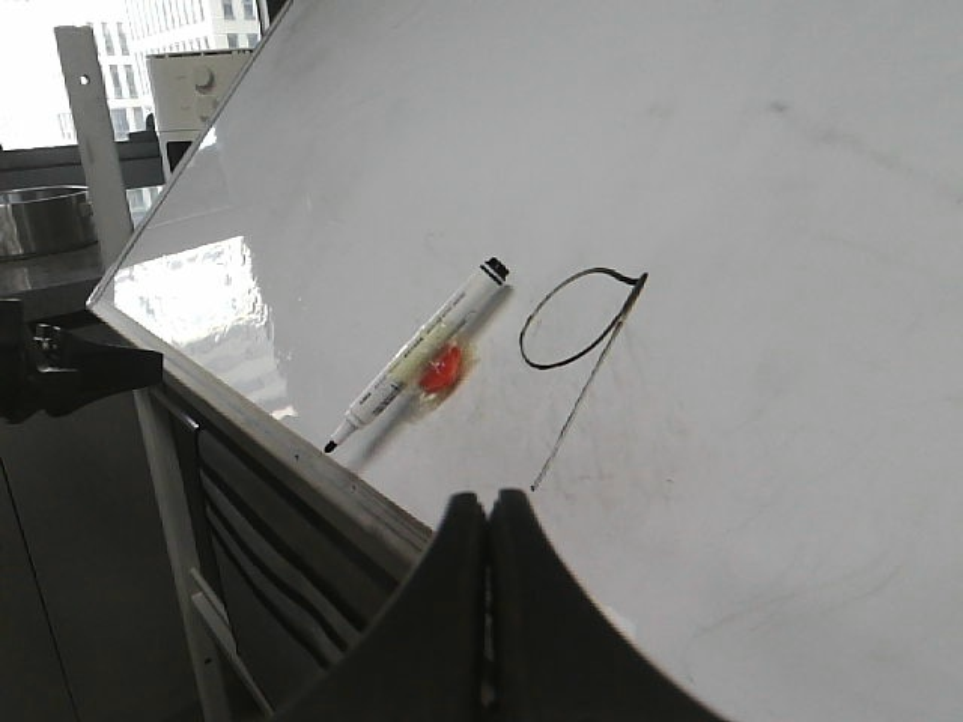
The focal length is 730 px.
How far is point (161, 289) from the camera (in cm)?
74.6
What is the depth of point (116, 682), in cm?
116.6
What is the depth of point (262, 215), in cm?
67.2
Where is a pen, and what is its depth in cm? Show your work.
Position in the image: (473, 297)
Edge pixels: (325, 451), (503, 265)
Apparent size = √((503 - 325)² + (451 - 265)²) = 257 px
True size ≈ 14.4 cm
Distance = focal length × true size / apparent size = 730 × 14.4 / 257 = 40.9 cm
